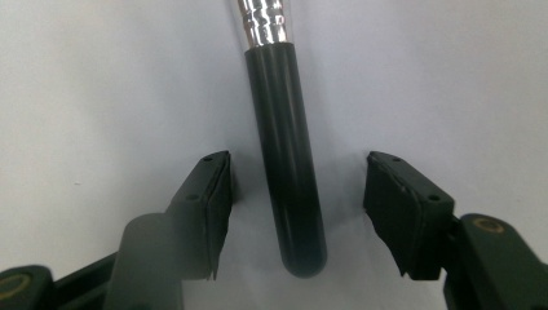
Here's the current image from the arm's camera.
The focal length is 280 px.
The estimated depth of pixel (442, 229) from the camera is 66 mm.
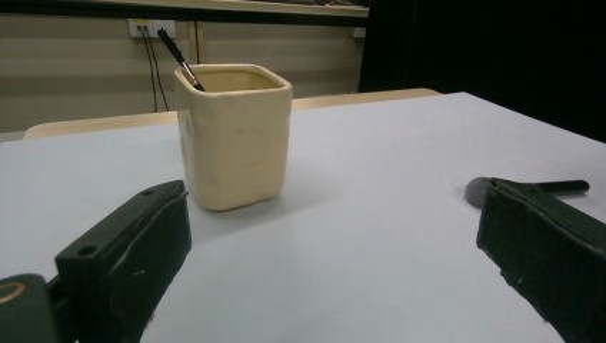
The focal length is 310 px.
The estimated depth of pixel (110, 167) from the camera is 317 mm.
